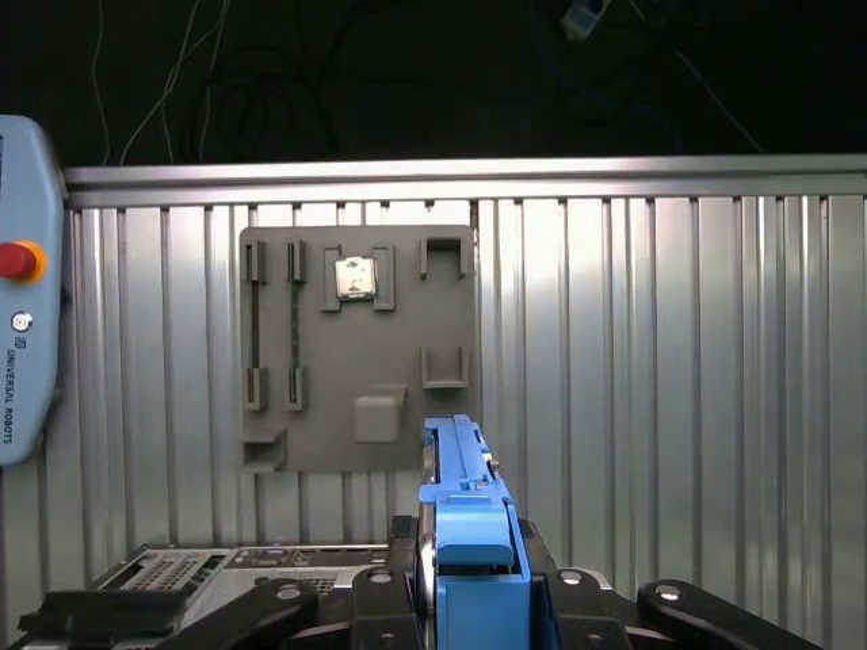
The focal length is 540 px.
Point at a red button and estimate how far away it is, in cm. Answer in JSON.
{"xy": [19, 263], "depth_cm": 42.8}
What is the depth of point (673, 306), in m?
0.49
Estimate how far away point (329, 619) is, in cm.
9.9
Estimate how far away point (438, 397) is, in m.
0.48
